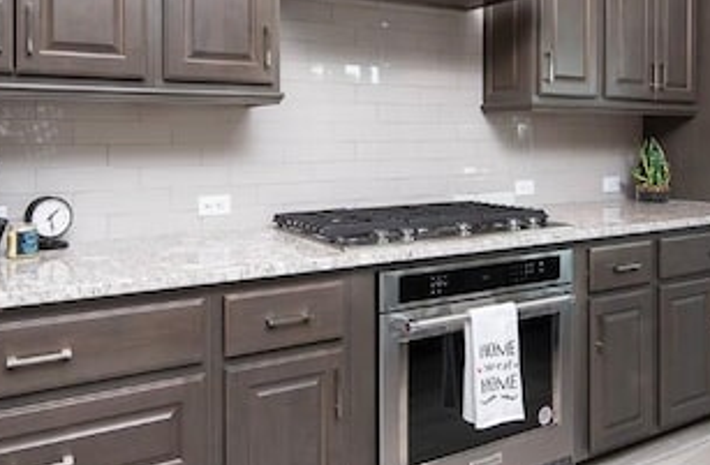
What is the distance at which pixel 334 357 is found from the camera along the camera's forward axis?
196cm

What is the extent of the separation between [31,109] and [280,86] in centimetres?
82

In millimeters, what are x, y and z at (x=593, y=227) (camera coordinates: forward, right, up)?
(2452, 904, 29)

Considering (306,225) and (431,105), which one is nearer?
(306,225)

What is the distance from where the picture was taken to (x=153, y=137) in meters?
2.30

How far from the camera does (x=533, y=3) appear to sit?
270 centimetres

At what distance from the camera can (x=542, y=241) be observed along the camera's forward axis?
2.25 metres

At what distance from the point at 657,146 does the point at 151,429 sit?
284 cm

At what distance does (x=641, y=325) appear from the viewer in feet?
8.66

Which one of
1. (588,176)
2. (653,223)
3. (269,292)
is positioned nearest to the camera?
(269,292)

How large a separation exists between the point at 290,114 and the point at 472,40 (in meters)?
1.00

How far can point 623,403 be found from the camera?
2637 mm

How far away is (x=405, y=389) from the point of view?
6.81 ft

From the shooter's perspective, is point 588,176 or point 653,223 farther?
point 588,176

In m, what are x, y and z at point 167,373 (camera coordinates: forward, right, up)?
(1.73, -0.47, -0.34)

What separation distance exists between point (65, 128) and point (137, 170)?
27 cm

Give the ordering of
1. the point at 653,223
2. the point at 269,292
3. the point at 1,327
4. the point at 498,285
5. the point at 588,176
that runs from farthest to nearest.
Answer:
the point at 588,176, the point at 653,223, the point at 498,285, the point at 269,292, the point at 1,327

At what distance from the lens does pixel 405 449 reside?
2113mm

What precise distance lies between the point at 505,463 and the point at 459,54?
1.69 meters

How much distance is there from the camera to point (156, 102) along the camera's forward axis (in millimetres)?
2046

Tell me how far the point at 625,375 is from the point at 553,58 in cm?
132

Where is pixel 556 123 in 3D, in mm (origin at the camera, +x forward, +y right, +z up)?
(3235, 1030, 564)

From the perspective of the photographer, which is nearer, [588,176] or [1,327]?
[1,327]
